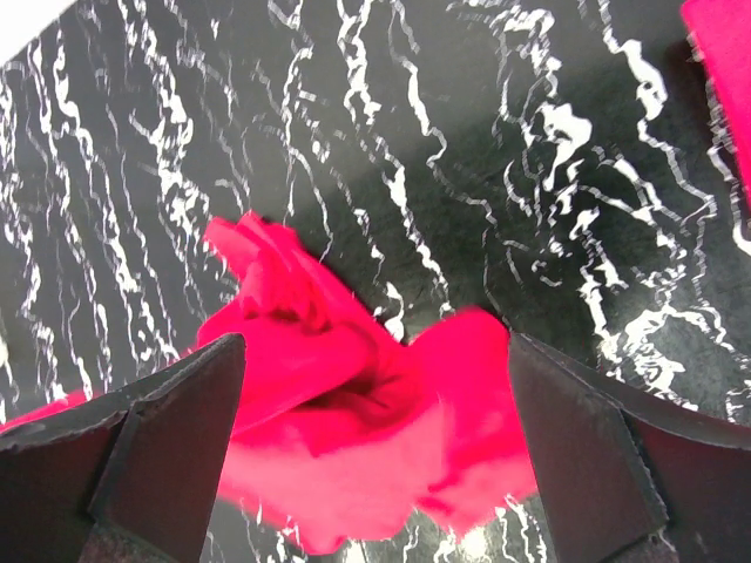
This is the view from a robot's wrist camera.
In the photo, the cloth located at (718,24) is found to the right of the gripper.
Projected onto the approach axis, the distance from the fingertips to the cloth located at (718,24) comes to 186 millimetres.
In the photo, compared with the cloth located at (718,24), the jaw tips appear lower.
